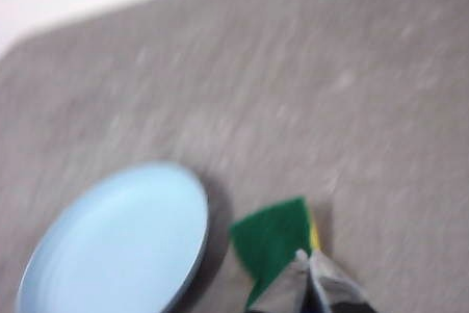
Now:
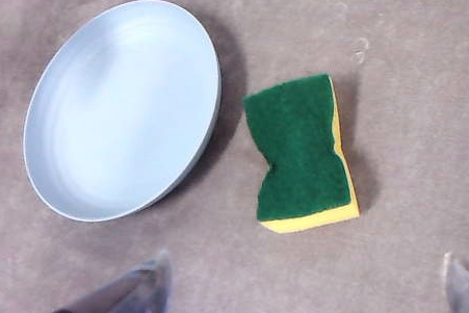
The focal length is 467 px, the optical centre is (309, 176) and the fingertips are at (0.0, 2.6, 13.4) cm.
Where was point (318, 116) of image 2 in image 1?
[297, 231]
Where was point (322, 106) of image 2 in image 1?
[300, 221]
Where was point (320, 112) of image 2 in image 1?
[298, 227]
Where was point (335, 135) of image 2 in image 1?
[314, 246]
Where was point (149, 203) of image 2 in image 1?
out of view
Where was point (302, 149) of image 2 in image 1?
[284, 259]
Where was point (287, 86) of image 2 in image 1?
[267, 211]
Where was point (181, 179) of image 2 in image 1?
[170, 308]
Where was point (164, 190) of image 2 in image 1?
out of view
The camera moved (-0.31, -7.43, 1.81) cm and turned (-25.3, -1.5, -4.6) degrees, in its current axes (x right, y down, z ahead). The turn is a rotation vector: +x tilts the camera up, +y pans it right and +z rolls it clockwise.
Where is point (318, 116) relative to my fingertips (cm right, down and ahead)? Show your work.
In image 1: (297, 231)
Lens distortion: small
Without the rotation = (297, 231) rotated by (25.3, 1.5, 4.6) degrees = (313, 19)
Disparity in y = 19 - 116 = -97 px
Pixels from centre = 19 - 176 = -157 px
Depth = (focal length * move down - pixels from centre * move ahead) / disparity = (467 * (-7.43) - (-157) * 1.81) / (-97) = (-3469.81 - (-284.17)) / (-97) = -3185.64 / (-97) = 32.8 cm
Right of the camera = (x - centre x) * depth / focal length = (318 - 309) * 32.8 / 467 = 0.6 cm
Down from the camera = (y - centre y) * depth / focal length = (116 - 176) * 32.8 / 467 = -4.2 cm
From the fingertips = (right, down, depth) - fingertips = (0.6, -4.2, 32.8) - (0.0, 2.6, 13.4) = (0.6, -6.8, 19.4) cm
Between the fingers? no
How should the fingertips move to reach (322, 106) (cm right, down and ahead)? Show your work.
In image 1: (300, 221)
Lens distortion: small
Without the rotation = (300, 221) rotated by (25.3, 1.5, 4.6) degrees = (317, 8)
Disparity in y = 8 - 106 = -98 px
Pixels from centre = 8 - 176 = -168 px
Depth = (focal length * move down - pixels from centre * move ahead) / disparity = (467 * (-7.43) - (-168) * 1.81) / (-98) = (-3469.81 - (-304.08)) / (-98) = -3165.73 / (-98) = 32.3 cm
Right of the camera = (x - centre x) * depth / focal length = (322 - 309) * 32.3 / 467 = 0.9 cm
Down from the camera = (y - centre y) * depth / focal length = (106 - 176) * 32.3 / 467 = -4.8 cm
From the fingertips = (right, down, depth) - fingertips = (0.9, -4.8, 32.3) - (0.0, 2.6, 13.4) = (0.9, -7.4, 18.9) cm
Between the fingers? no
